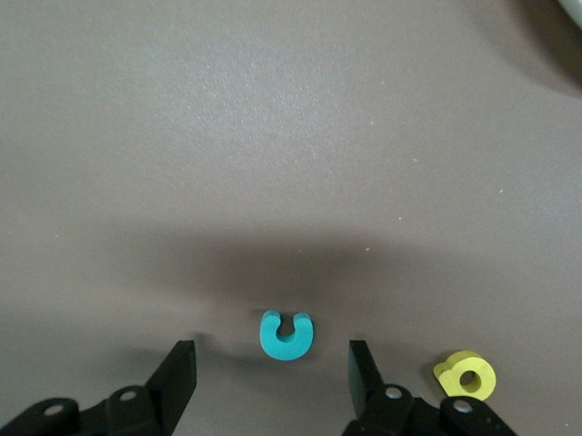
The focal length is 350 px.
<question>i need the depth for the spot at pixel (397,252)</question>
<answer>16.5 cm</answer>
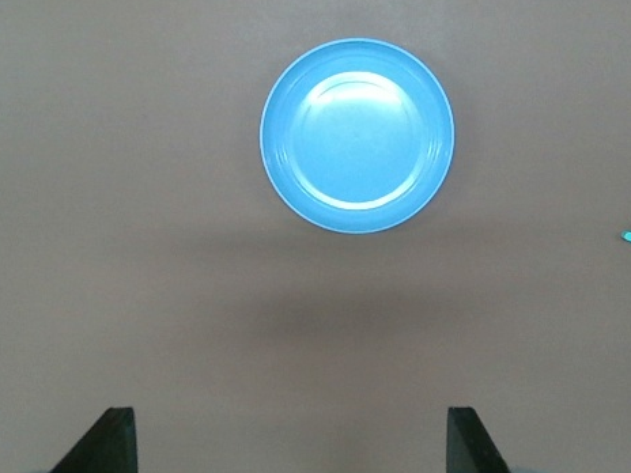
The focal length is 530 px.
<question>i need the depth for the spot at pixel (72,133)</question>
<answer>57.6 cm</answer>
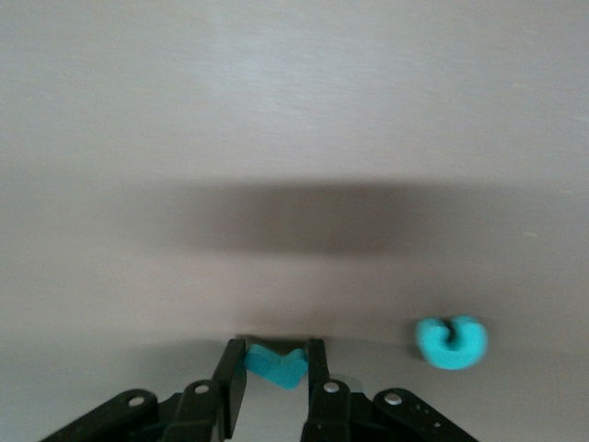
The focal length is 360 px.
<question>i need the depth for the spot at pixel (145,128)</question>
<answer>14.2 cm</answer>
